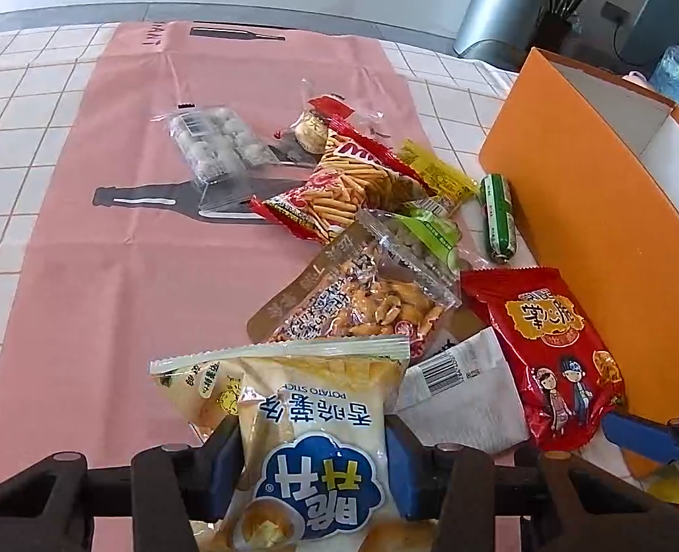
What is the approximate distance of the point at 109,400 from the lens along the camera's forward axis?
0.207 meters

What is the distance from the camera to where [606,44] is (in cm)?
201.7

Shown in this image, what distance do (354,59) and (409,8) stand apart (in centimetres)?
134.7

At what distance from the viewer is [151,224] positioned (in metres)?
0.280

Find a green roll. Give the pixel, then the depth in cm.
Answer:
[499, 218], 33.0 cm

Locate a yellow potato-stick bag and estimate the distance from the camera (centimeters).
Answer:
(315,390), 14.1 centimeters

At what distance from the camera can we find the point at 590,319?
0.961 feet

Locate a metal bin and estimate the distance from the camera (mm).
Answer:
[500, 6], 1415 mm

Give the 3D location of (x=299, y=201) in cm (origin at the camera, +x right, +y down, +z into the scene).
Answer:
(-2.2, -4.2, 27.7)

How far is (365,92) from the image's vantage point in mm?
432

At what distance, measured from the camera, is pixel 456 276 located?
0.257 m

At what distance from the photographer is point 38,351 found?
0.212 metres

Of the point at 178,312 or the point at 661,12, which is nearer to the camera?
the point at 178,312

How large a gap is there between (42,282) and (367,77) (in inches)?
13.45

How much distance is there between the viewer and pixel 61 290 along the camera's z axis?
0.777ft

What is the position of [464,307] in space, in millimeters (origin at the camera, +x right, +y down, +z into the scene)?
(70, 17, 269)

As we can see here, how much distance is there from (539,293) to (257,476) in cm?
23.1

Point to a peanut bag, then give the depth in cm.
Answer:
(354, 299), 24.8 cm

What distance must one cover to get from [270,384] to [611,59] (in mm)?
2664

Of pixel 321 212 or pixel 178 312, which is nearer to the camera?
pixel 178 312

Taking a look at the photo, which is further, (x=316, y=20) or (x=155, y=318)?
(x=316, y=20)
